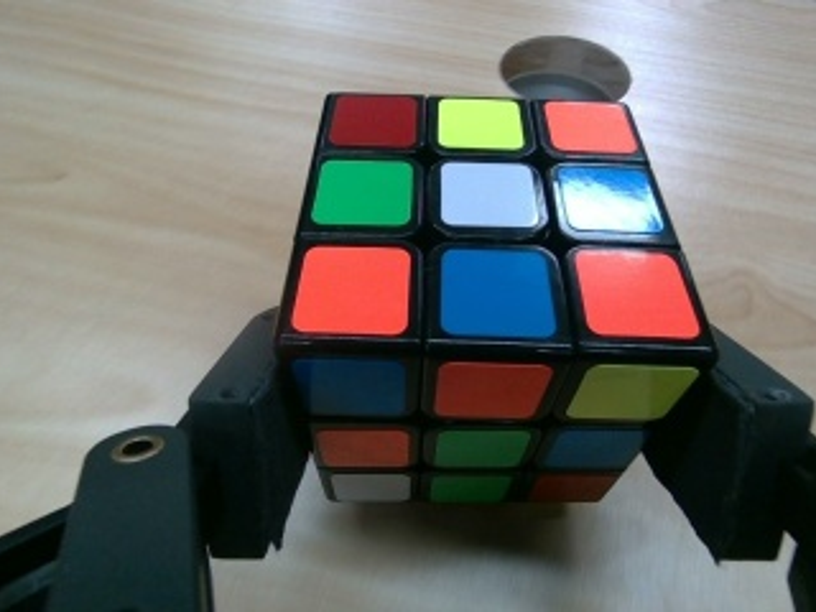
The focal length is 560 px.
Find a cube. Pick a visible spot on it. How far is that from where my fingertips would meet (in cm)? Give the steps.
Where the fingertips would meet: pixel (470, 348), depth ~ 11.2 cm
Cube: pixel (493, 337), depth ~ 6.4 cm
Forward = object depth - fingertip depth = 6.4 - 11.2 = -4.8 cm
Right of the fingertips ~ -0.1 cm
Down from the fingertips ~ -0.5 cm
Distance = sqrt(forward**2 + right**2 + down**2) = sqrt((-4.8)**2 + (-0.1)**2 + (-0.5)**2) = 4.8 cm
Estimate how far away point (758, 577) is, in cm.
11.1
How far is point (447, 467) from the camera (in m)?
0.088
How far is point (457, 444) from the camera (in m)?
0.081
